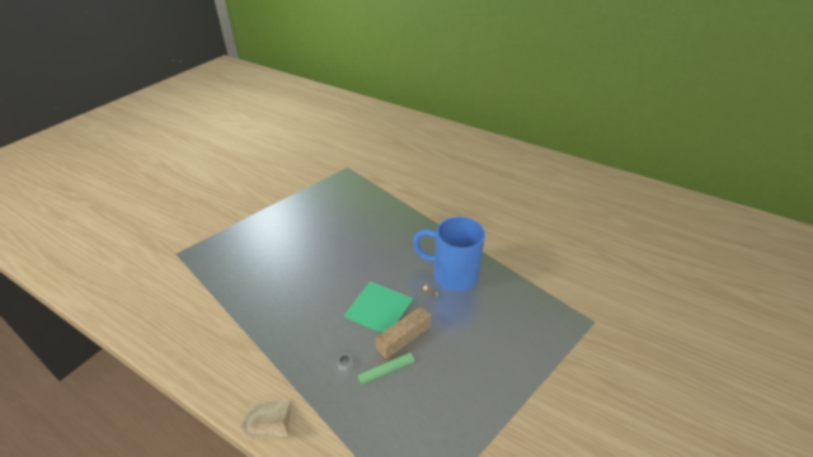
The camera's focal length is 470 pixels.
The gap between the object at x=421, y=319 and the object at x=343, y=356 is 3.5 cm.
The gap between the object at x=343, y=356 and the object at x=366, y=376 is 1.9 cm.
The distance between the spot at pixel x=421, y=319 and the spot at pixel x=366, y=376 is 10.5 cm.
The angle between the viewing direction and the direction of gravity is 49°.
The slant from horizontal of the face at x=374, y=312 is 0°.
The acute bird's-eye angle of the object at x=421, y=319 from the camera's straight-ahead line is 49°.
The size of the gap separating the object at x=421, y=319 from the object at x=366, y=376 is 0.9 cm.
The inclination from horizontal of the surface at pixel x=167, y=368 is 0°.
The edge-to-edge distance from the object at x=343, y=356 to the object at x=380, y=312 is 5.4 cm.
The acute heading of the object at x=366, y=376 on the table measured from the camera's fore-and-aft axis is 63°.
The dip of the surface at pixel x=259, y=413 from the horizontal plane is 36°.
